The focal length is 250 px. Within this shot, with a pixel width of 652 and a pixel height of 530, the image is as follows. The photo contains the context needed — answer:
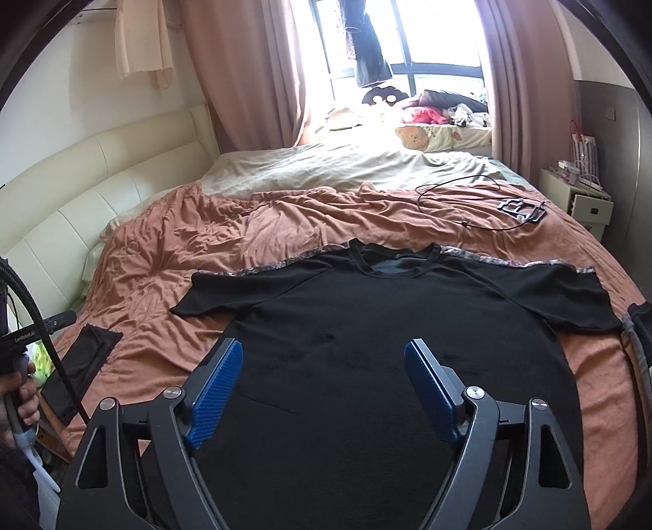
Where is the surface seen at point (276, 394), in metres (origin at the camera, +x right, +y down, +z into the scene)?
(-0.057, 0.146, 0.286)

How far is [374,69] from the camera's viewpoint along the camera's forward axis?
1.299m

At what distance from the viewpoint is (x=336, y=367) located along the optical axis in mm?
309

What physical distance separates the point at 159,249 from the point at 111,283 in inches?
8.44

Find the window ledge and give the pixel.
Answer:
[444, 138]

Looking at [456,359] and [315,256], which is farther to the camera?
[315,256]

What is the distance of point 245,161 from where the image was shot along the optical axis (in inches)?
47.83

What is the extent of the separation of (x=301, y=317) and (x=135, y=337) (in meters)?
0.367

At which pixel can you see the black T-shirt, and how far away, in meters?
[366,318], 0.375 meters

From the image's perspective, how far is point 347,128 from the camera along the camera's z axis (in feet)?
4.689

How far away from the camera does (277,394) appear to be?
0.941ft

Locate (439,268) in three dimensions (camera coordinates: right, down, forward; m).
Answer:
(0.221, -0.013, 0.445)

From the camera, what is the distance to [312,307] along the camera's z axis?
42.0cm

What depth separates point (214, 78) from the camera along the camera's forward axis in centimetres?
122.9

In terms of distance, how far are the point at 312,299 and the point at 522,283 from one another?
1.254 ft

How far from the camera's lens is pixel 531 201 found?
50.4 cm

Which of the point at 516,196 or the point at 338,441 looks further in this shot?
the point at 516,196

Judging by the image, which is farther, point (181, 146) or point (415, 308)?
point (181, 146)

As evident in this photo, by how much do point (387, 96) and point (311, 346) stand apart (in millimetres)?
2083
